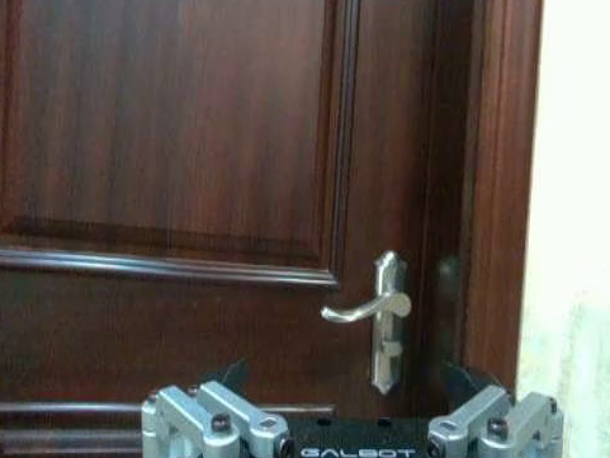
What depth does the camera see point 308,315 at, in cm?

55.0 centimetres.

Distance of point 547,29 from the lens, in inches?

19.4 inches.

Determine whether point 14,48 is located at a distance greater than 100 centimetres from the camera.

No.

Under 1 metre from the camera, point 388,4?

Yes.

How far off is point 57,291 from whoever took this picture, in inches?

19.8 inches.

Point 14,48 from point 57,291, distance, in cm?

21.6 centimetres.

